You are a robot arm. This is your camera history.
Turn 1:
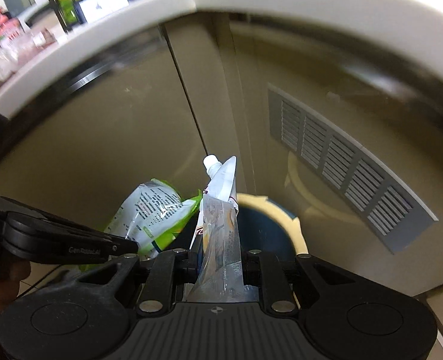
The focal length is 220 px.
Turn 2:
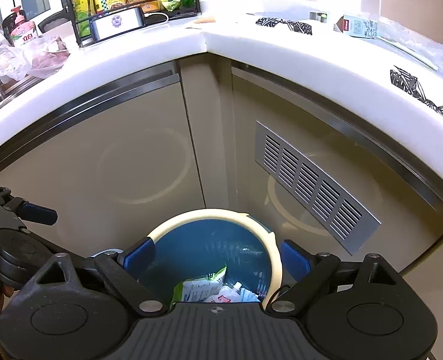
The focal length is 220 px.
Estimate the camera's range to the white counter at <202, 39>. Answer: 12.0 inches
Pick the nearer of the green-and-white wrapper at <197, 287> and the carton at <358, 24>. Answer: the carton
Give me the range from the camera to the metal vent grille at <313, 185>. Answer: 11.2 inches
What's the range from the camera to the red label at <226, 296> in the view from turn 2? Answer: 22.2 inches
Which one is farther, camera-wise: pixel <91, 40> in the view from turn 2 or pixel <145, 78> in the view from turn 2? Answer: pixel <91, 40> in the view from turn 2
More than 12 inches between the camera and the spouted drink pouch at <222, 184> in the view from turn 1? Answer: no
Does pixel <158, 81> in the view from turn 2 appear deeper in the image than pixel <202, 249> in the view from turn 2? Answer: no
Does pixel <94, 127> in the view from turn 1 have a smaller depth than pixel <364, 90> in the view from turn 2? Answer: no
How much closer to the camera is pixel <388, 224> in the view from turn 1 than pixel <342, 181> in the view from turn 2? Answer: 2.3 inches
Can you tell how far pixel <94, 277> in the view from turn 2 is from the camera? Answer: 2.9 inches
